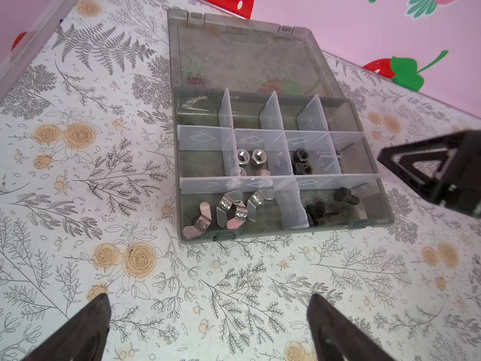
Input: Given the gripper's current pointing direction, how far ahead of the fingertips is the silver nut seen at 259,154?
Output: The gripper's remaining advance to be level with the silver nut seen at 259,154 is 24.1 cm.
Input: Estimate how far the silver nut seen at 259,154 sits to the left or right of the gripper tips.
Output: The side offset from the fingertips to the silver nut seen at 259,154 works out to 7.4 cm to the right.
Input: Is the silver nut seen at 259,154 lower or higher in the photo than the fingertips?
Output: The silver nut seen at 259,154 is higher in the photo.
